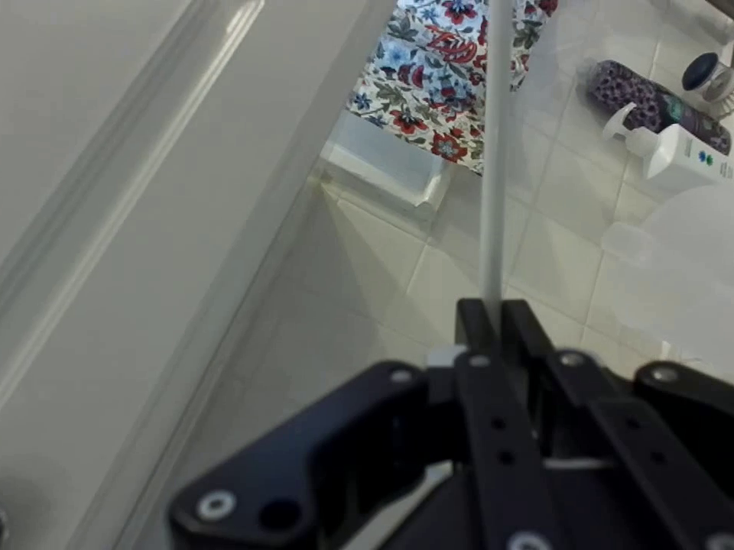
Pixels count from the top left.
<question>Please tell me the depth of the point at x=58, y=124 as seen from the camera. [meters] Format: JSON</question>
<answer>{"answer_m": 0.26}</answer>
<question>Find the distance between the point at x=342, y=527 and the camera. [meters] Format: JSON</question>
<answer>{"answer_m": 0.10}</answer>
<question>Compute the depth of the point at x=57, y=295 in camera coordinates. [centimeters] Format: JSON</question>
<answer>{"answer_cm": 24}</answer>
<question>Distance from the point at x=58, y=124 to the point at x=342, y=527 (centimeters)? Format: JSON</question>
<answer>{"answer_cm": 24}</answer>
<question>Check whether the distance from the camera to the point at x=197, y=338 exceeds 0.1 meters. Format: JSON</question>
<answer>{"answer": true}</answer>
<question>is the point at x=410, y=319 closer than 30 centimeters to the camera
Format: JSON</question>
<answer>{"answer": false}</answer>
